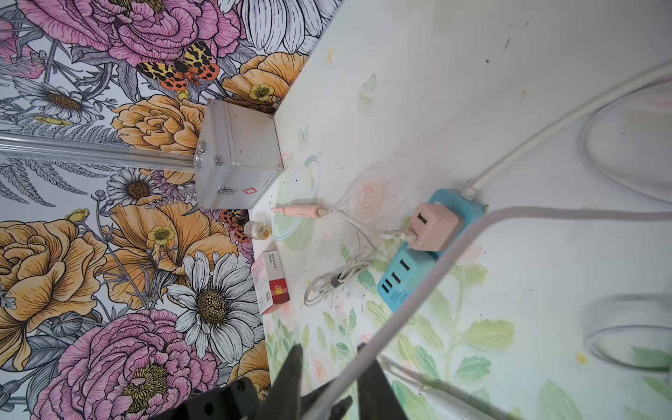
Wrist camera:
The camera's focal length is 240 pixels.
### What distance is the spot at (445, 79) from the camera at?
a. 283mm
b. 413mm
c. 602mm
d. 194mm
a. 283mm

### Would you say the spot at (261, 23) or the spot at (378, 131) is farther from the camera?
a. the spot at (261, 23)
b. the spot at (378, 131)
a. the spot at (261, 23)

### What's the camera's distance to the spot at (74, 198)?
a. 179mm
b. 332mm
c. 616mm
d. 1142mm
c. 616mm

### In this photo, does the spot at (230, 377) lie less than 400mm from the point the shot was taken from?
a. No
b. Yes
a. No

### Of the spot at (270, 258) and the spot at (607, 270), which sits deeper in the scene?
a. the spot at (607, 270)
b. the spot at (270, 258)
b. the spot at (270, 258)

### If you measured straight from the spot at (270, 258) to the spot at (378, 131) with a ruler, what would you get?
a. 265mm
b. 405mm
b. 405mm

